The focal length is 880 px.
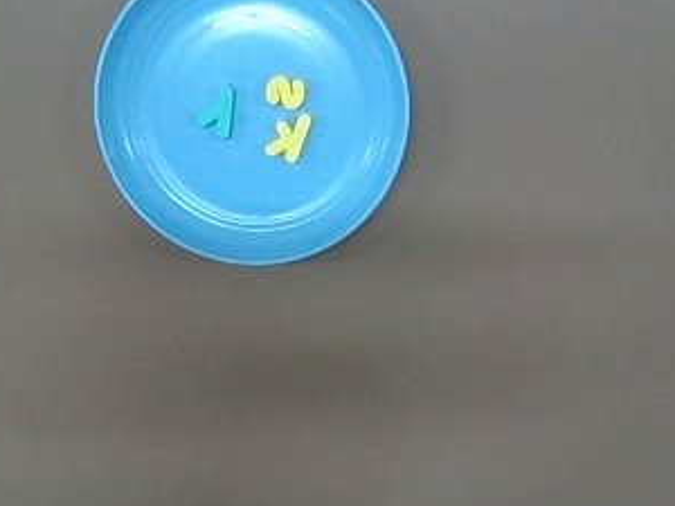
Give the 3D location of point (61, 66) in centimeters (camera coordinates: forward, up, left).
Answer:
(56.4, 12.1, 17.9)

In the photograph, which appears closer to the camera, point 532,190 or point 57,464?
point 532,190

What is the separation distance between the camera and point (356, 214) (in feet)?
1.852

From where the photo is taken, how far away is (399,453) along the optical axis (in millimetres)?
632

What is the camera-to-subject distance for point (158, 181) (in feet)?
1.872

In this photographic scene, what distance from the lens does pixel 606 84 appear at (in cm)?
56.3

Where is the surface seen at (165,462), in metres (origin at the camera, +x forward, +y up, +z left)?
(0.636, -0.153, 0.126)

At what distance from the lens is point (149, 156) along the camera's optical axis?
56.7cm

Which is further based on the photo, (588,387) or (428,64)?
(588,387)

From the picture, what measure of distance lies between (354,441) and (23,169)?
0.298m

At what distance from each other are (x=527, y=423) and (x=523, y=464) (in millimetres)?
32

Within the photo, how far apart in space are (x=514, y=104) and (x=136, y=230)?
26.5 centimetres

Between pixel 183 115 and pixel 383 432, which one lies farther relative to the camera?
pixel 383 432

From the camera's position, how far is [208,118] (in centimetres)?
56.2

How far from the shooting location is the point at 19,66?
1.852 ft

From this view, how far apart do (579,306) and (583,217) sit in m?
0.064

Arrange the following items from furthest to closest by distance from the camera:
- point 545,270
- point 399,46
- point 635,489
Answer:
1. point 635,489
2. point 545,270
3. point 399,46

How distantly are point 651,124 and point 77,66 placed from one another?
0.376m

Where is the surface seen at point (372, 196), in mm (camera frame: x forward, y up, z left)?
(560, 36, -22)

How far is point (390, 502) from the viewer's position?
25.29 inches

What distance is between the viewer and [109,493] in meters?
0.644

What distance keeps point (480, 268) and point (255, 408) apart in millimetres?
188

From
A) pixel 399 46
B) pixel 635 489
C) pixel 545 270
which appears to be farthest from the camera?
pixel 635 489
